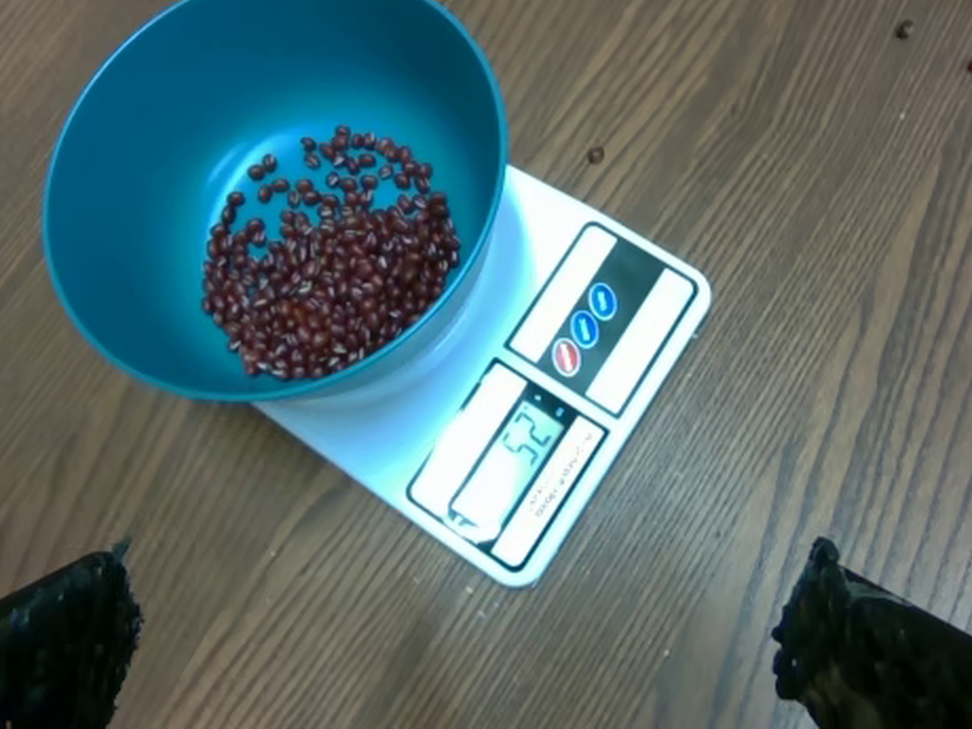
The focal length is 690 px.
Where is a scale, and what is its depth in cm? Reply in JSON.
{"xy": [480, 436], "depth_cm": 27.8}
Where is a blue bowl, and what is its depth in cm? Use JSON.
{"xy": [296, 51], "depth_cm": 28.4}
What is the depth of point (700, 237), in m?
0.309
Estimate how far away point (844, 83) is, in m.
0.320
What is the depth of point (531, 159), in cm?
33.2
